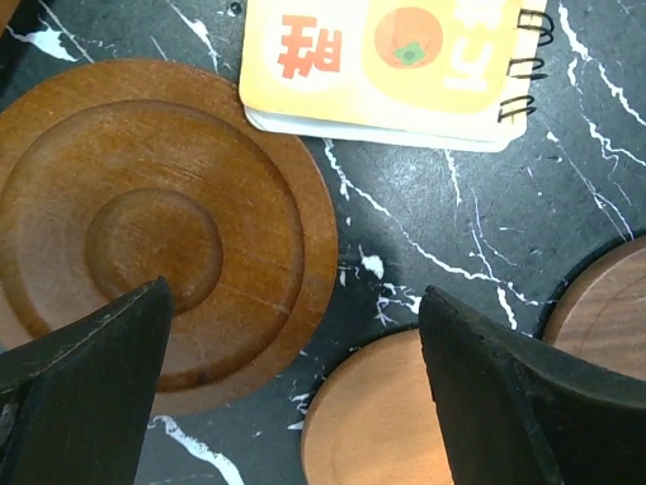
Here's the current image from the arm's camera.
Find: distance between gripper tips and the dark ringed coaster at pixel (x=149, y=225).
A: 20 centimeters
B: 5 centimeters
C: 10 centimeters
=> B
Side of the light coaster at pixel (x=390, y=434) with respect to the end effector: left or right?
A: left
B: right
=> B
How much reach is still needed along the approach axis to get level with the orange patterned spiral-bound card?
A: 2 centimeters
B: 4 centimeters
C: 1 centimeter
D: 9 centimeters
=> B
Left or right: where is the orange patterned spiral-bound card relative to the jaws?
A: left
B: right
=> B
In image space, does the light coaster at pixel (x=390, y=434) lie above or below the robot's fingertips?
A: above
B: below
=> B
